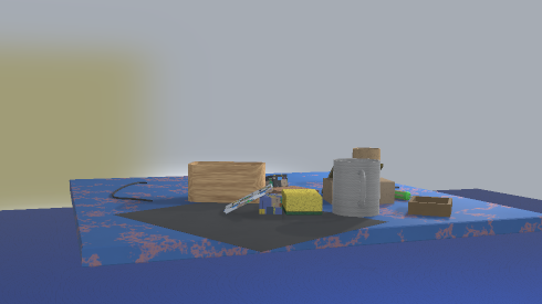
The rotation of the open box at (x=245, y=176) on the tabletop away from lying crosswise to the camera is 3 deg.
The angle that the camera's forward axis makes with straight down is 86 deg.
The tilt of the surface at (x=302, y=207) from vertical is 1 deg.
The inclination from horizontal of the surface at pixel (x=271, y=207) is 90 deg.
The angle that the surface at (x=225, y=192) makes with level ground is 90 deg.
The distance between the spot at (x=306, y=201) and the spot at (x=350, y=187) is 0.087 m.
